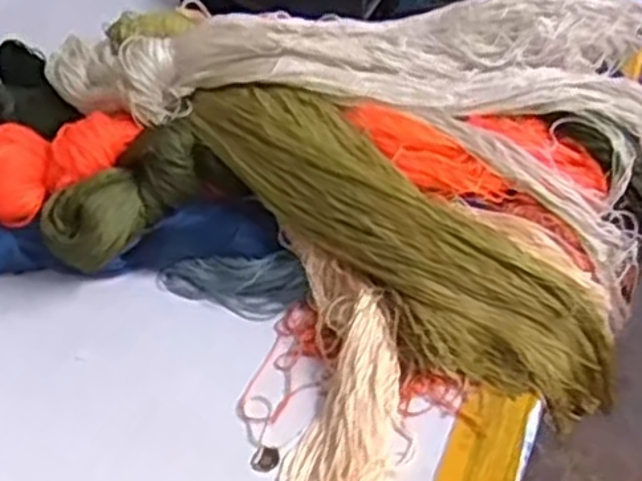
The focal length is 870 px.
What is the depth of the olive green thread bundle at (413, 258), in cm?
54.1
